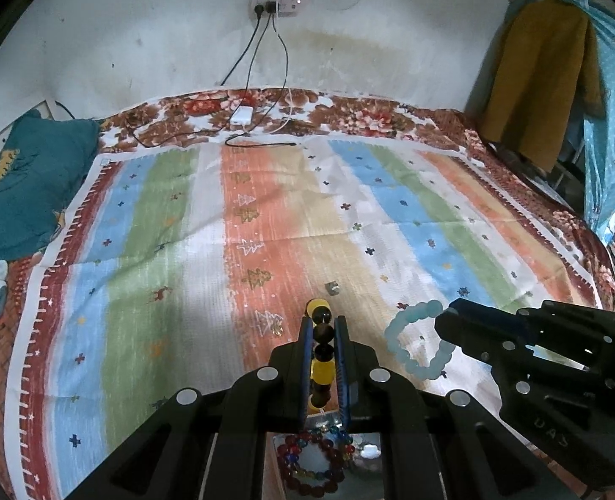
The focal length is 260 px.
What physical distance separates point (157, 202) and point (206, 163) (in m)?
0.168

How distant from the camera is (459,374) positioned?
0.268 metres

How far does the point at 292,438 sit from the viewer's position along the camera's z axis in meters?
0.208

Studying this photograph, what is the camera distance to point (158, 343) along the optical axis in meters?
0.264

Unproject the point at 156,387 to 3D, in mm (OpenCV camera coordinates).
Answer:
(-170, 147, 222)

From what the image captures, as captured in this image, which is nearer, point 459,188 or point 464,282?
point 464,282

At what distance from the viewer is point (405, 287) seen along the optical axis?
37.6cm

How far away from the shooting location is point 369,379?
0.238 ft

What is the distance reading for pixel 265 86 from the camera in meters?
0.875

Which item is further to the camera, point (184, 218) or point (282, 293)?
point (184, 218)

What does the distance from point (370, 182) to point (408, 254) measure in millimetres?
242

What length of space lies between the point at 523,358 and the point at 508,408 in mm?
25

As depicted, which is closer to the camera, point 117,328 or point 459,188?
point 117,328

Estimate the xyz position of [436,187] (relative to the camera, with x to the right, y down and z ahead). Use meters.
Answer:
(0.350, -0.175, 0.638)

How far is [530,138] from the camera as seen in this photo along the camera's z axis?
0.765 m

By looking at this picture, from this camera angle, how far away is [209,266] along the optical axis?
360 millimetres

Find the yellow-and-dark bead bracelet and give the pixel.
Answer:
(321,343)

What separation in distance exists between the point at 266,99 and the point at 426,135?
2.147 ft
